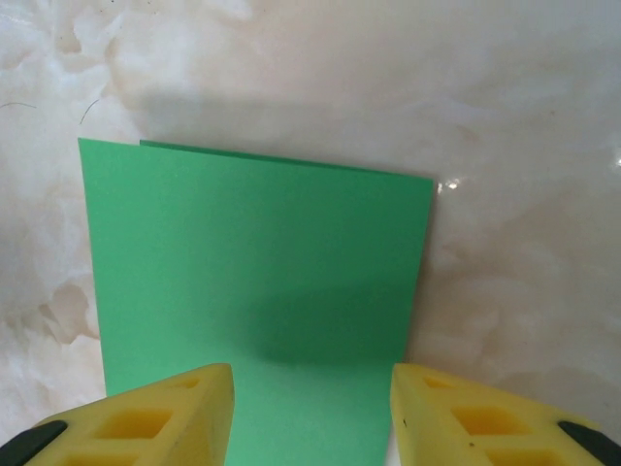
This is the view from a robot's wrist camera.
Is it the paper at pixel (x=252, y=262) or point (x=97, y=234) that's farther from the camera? Point (x=97, y=234)
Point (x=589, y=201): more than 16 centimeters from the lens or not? No
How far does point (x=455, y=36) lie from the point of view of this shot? Roughly 8.0 centimeters
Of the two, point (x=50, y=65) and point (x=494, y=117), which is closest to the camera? Point (x=494, y=117)
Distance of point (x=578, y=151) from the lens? Roughly 7.4 centimeters
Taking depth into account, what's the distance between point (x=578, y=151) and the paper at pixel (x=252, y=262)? Roughly 8.0 centimeters
